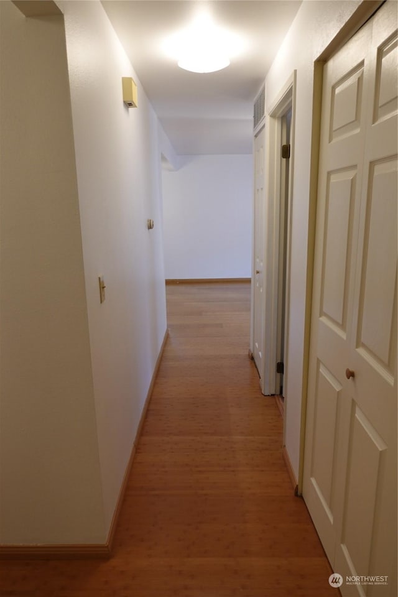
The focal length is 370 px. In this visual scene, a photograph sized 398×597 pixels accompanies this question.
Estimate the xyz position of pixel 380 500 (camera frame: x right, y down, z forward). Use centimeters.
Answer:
(54, 61, 112)

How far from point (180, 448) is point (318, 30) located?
233 cm

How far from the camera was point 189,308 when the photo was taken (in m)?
5.77

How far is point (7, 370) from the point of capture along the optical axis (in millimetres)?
1500

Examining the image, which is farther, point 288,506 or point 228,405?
point 228,405

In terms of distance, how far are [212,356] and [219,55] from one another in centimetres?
266

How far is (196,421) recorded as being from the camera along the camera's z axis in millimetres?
2730

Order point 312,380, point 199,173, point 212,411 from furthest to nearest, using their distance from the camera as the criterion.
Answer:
point 199,173 → point 212,411 → point 312,380

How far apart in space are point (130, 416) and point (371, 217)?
1760mm

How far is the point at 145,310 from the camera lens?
2.97 m

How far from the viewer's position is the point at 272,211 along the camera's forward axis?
110 inches

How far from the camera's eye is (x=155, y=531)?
5.94ft

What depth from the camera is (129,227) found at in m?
2.31

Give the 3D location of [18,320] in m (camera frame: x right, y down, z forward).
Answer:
(-0.70, 0.09, 1.45)

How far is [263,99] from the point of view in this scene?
8.97 ft

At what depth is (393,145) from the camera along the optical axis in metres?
1.02

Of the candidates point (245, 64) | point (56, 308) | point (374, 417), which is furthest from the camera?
point (245, 64)

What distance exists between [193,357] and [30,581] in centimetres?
248

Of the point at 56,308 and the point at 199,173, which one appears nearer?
the point at 56,308

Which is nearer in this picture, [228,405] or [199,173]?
[228,405]

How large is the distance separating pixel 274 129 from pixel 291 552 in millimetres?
2506

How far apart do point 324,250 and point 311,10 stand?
1016mm

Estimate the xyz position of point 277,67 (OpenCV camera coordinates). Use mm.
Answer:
(476, -1397, 2262)
